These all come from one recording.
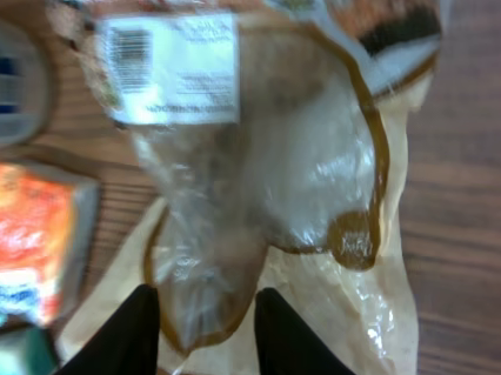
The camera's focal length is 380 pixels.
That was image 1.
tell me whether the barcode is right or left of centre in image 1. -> left
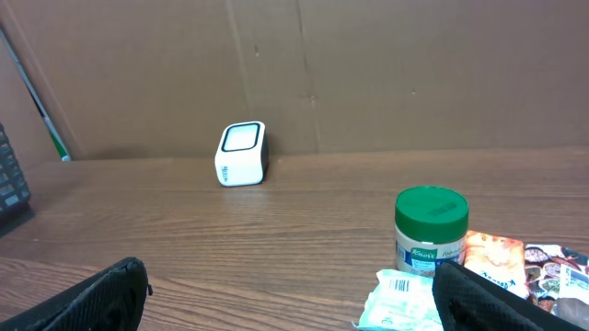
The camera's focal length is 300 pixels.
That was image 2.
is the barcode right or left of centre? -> right
